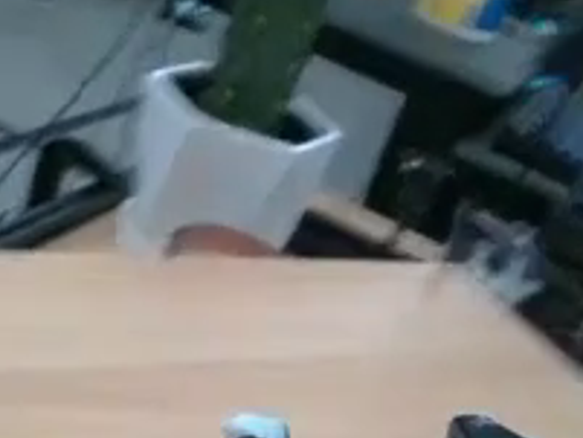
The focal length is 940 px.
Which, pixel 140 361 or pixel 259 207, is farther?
pixel 259 207

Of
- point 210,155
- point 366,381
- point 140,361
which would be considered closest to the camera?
point 140,361

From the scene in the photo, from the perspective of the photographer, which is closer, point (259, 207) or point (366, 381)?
point (366, 381)

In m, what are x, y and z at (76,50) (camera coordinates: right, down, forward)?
(-0.891, -0.691, 3.933)

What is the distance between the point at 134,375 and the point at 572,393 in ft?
0.711

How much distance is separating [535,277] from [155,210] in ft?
1.128

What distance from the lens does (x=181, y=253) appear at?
582 millimetres

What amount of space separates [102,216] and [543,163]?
0.562 metres

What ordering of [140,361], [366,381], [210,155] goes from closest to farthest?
[140,361], [366,381], [210,155]

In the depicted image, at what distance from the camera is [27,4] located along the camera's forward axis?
426.3 cm

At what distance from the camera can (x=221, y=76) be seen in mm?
681

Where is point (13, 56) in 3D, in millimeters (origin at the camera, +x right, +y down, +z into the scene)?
(-1066, -615, 3617)

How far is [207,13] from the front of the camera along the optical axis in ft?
4.066

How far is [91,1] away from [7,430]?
4606 millimetres

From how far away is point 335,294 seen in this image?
446mm

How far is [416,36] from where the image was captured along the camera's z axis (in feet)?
3.872

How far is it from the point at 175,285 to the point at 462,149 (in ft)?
2.597

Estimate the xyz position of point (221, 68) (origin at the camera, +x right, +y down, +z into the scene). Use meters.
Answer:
(-0.050, -0.107, 0.684)

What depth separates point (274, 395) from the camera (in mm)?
351

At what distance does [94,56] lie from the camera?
12.922ft

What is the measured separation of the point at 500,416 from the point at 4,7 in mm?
4070

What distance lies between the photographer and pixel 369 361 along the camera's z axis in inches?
15.72
